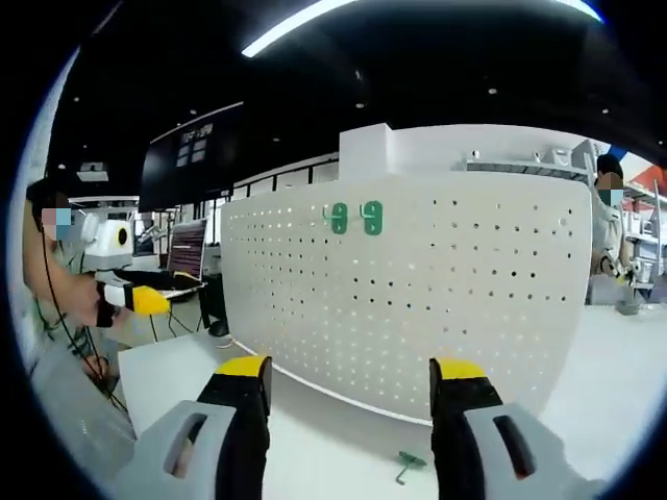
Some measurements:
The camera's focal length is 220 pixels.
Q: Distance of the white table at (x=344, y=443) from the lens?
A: 23.5 cm
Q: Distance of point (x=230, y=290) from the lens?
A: 49.4 cm
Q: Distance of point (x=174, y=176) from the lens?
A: 62.8 cm
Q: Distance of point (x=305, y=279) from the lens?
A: 35.5 cm
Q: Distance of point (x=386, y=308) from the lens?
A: 28.7 cm
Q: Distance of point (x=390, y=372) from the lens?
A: 29.0 cm
